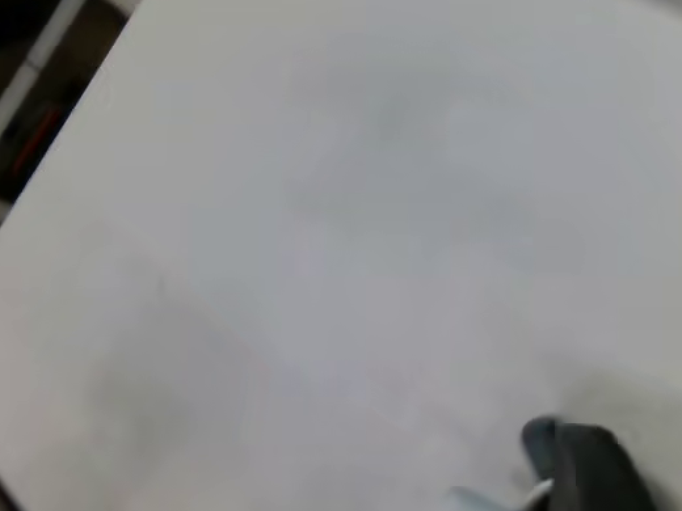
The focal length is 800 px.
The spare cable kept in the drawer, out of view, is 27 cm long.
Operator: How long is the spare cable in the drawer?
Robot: The spare cable is 27 cm long.
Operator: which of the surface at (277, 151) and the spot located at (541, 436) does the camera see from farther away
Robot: surface at (277, 151)
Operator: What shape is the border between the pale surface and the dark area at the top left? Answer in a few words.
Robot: A straight diagonal line
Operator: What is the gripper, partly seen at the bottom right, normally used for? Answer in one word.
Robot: Grasping
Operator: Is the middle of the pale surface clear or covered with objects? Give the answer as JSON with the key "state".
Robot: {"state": "clear"}
